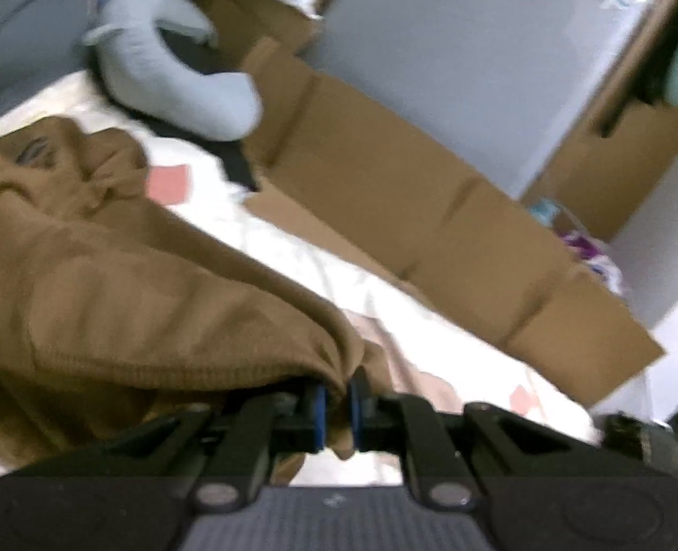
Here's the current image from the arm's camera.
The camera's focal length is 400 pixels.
I'm trying to figure out if the spot at (502, 396) or the spot at (169, 206) is closer to the camera. Which?
(1) the spot at (502, 396) (2) the spot at (169, 206)
(2)
Which object has the greater depth, the spot at (253, 106) or the spot at (548, 458)?
(1) the spot at (548, 458) (2) the spot at (253, 106)
(2)
I want to know how far the spot at (295, 46) is from the camera.
(1) 37.2 centimetres (2) 53.8 centimetres (3) 77.8 centimetres (4) 25.7 centimetres
(2)
Could you tell me how far apart the spot at (295, 46) and the spot at (169, 206) really are?
(1) 88.1 centimetres (2) 33.9 centimetres (3) 54.7 centimetres (4) 142.1 centimetres
(2)
What's the camera's distance to the spot at (607, 60)?
(1) 114.4 centimetres (2) 70.6 centimetres (3) 43.5 centimetres
(3)
Guess how far the spot at (401, 360) is from the lens.
(1) 28.8 centimetres (2) 45.2 centimetres
(2)
Let me check the distance from the spot at (607, 60) to the spot at (548, 458).
(1) 63.9 centimetres (2) 31.4 centimetres (3) 15.4 centimetres
(1)
